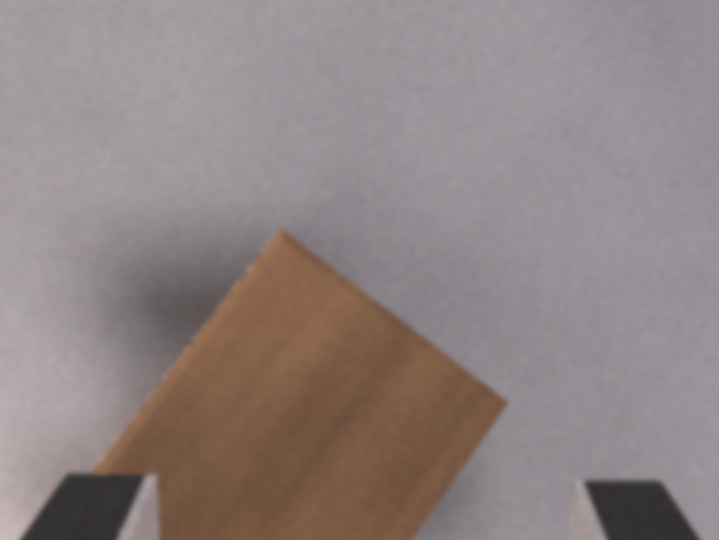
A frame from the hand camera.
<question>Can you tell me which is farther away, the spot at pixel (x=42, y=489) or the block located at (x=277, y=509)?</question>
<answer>The spot at pixel (x=42, y=489).</answer>
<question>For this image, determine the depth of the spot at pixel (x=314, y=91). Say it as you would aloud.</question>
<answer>Five inches.</answer>
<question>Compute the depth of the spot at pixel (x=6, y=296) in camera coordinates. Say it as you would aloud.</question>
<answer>Five inches.</answer>
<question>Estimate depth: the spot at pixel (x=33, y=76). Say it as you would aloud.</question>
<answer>Five inches.</answer>
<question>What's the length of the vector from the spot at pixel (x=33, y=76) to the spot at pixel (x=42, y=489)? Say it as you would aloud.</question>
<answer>Two inches.</answer>
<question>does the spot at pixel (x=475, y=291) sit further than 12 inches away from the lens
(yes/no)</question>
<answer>No.</answer>
